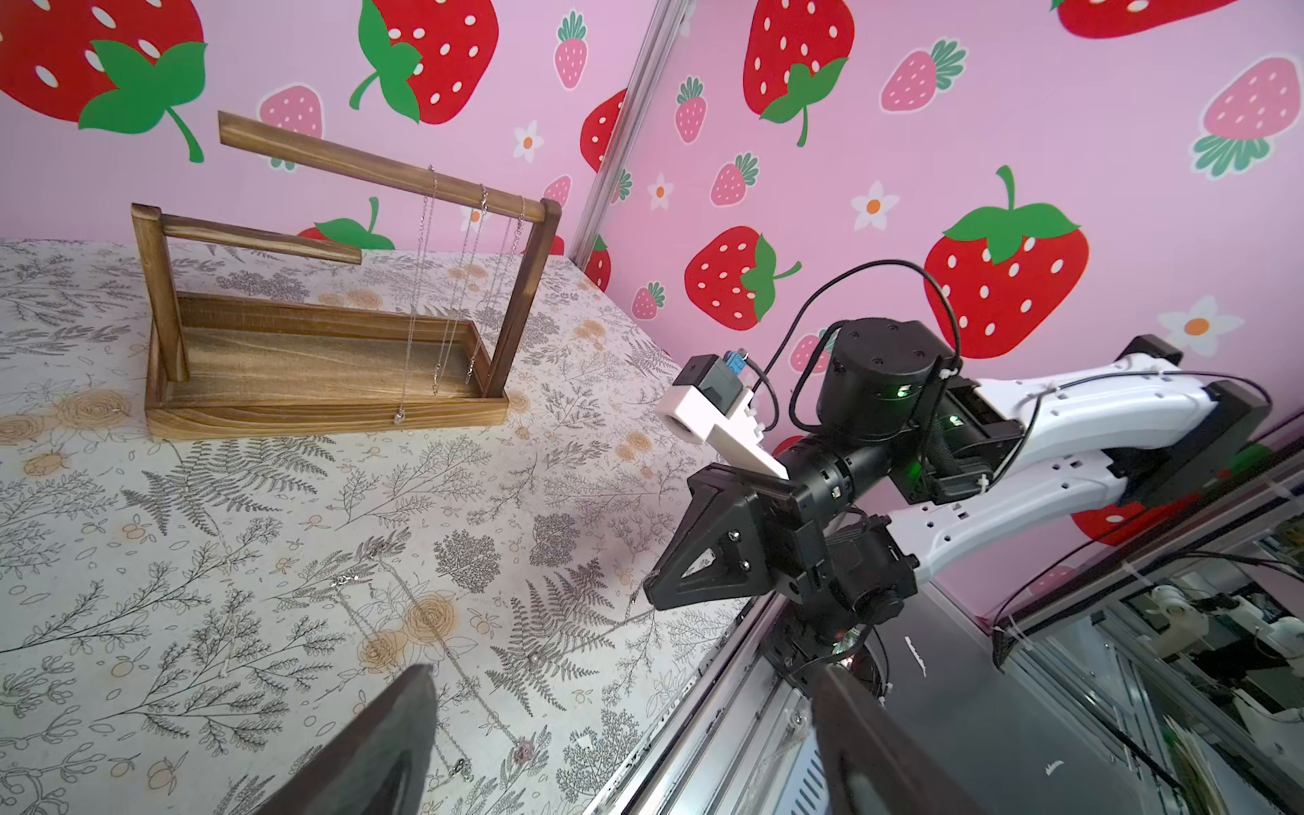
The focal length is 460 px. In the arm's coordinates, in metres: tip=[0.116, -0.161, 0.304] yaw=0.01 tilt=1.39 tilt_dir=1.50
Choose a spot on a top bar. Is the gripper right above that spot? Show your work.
Top bar: pixel (246, 134)
Where the gripper would land: below the image
Gap right in the image ≈ -0.241 m
Gap up in the image ≈ 0.280 m
Image right, in the arm's axes = (cos(yaw), sin(yaw)) = (cos(0.01), sin(0.01)) = (1.000, 0.010)
Image up, in the arm's axes = (-sin(yaw), cos(yaw)) = (-0.010, 1.000)
Move = gap right · image right + gap up · image up = -0.241 · (1.000, 0.010) + 0.280 · (-0.010, 1.000) = (-0.244, 0.278) m
Goal = tip + move = (0.116, -0.161) + (-0.244, 0.278) = (-0.128, 0.117) m
Length of the move = √((-0.244)² + 0.278²) = 0.370 m
Lined up (within 0.02 m)? 0.370 ≥ 0.02, so no
